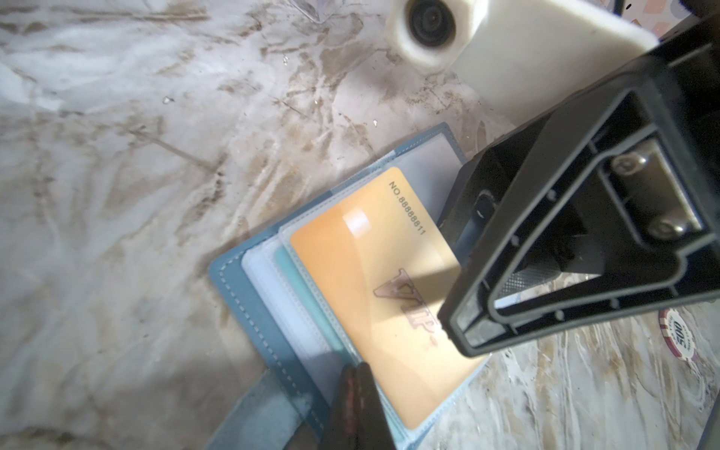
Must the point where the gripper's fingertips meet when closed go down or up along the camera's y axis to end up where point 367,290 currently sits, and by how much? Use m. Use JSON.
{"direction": "up", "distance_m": 0.031}

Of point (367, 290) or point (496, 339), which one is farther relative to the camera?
point (367, 290)

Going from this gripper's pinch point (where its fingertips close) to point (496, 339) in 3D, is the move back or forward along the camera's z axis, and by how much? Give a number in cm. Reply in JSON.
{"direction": "back", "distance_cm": 1.9}

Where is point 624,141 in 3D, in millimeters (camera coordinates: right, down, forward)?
(73, -24, 68)

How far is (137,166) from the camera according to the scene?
0.098 metres

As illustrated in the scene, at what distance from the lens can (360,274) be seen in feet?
0.330

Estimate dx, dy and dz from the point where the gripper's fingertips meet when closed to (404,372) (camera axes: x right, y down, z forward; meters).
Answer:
(0.020, -0.001, 0.005)

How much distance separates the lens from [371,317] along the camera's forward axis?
0.325ft

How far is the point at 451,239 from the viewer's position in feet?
0.368

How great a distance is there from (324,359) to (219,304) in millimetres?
44

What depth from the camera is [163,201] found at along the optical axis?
0.098 metres

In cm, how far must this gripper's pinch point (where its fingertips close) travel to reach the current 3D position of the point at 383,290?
3.4

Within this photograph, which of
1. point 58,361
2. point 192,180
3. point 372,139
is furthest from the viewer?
point 372,139

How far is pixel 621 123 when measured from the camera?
71mm

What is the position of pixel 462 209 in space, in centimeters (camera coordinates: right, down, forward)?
(4.9, -1.1, 11.5)

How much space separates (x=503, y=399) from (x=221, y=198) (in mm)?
163

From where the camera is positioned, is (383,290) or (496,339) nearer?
(496,339)

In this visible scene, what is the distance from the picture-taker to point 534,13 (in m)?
0.085

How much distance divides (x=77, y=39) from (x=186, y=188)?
7.2 centimetres

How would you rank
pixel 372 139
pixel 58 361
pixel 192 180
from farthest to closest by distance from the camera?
pixel 372 139 → pixel 192 180 → pixel 58 361

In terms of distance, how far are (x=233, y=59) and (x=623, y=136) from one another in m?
0.158

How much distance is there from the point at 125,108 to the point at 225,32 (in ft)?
0.208

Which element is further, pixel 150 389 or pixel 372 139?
pixel 372 139

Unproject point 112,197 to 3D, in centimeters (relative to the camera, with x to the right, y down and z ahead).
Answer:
(-8.8, -1.3, 9.2)

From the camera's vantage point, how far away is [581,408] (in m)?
0.148

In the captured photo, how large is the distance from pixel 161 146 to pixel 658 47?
0.572ft

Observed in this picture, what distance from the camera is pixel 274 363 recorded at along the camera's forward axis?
3.64 inches
